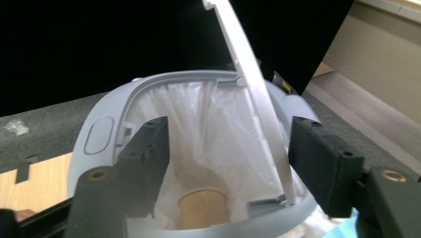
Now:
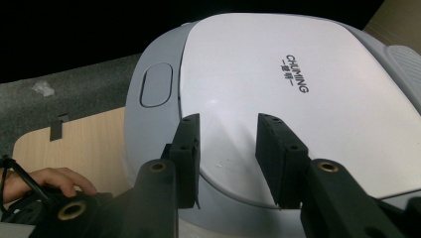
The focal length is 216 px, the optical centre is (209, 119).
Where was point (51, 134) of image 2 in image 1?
[17, 176]
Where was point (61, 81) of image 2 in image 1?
[36, 119]
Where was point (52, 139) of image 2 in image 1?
[17, 181]
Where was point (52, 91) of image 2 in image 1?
[26, 130]
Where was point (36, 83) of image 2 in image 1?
[9, 122]
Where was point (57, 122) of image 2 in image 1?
[24, 164]
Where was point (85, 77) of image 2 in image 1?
[63, 114]
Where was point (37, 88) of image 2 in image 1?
[10, 127]
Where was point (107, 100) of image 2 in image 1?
hidden
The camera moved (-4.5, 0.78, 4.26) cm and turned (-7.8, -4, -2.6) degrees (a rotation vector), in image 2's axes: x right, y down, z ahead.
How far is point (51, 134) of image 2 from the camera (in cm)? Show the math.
In image 1: (17, 176)
Lens distortion: small
With the camera's turn undone = (17, 176) rotated by (7.8, 4, 2.6) degrees = (45, 136)
Parallax in x = 45 − 51 = -6 px, too small to triangulate
Estimated depth ≈ 41.3 cm
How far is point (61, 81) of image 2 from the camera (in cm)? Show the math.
In image 1: (36, 119)
Lens distortion: small
With the camera's turn undone = (36, 119) rotated by (7.8, 4, 2.6) degrees = (59, 83)
Parallax in x = 59 − 61 = -2 px, too small to triangulate
Estimated depth ≈ 138.5 cm
